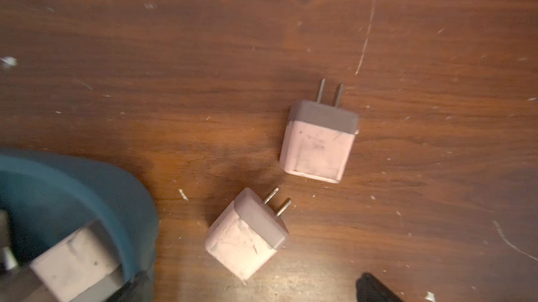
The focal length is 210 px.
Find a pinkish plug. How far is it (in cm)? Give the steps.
Pixel: (247, 233)
Endpoints: (227, 206), (277, 249)
Span in pixels = √((277 - 227)² + (249 - 206)²) = 66 px
True span ≈ 4.1 cm
Distance from the camera = focal length · true span / span in pixels = 210 · 4.1 / 66 = 13.0 cm
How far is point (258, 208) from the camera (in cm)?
13.3
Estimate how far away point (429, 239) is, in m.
0.177
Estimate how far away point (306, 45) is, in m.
0.150
